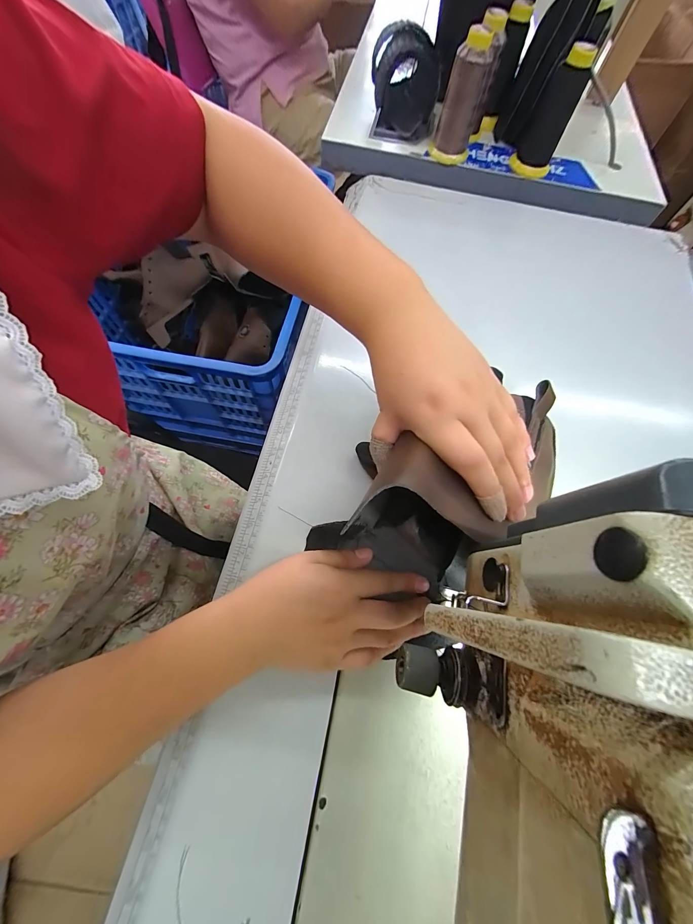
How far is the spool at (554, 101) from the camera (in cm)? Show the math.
Opposite edges: (584, 41), (522, 177)
True span ≈ 21.6 cm
Span in the image = √((584 - 522)² + (177 - 41)²) = 149 px
Focal length ≈ 320 px
Depth = focal length × true span / span in the image = 320 × 21.6 / 149 = 46.4 cm
